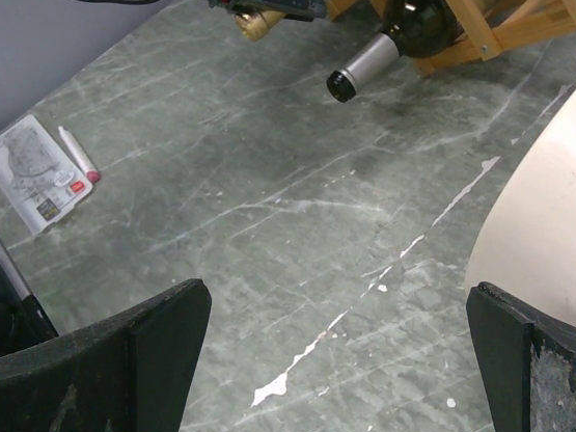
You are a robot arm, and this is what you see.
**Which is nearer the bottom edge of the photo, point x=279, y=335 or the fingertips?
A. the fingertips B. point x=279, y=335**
B

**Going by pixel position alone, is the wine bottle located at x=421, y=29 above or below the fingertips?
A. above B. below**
A

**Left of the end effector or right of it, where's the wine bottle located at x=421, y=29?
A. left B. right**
B

